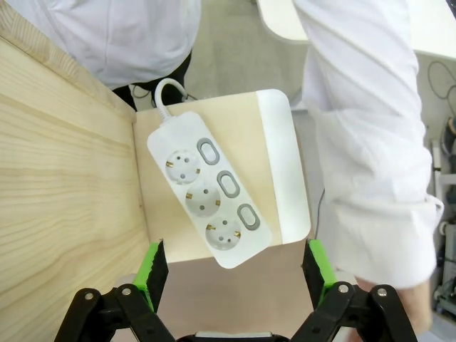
<question>I'd like to know the width of the white power strip.</question>
<answer>Something like 6.8 centimetres.</answer>
<question>What is the length of the white power strip at its widest or tallest, whichever is longer?</question>
<answer>Around 18.0 centimetres long.</answer>
<question>Tell me how far into the scene the white power strip sits, measured from the camera.</question>
<answer>28.4 centimetres from the camera.</answer>
